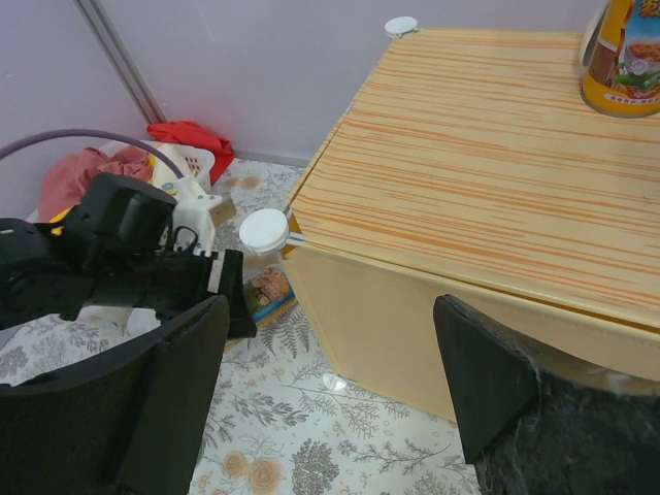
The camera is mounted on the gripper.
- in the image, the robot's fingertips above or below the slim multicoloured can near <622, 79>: Below.
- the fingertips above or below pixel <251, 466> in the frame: Above.
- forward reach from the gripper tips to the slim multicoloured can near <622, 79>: 20.7 cm.
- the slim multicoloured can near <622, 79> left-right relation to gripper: Right.
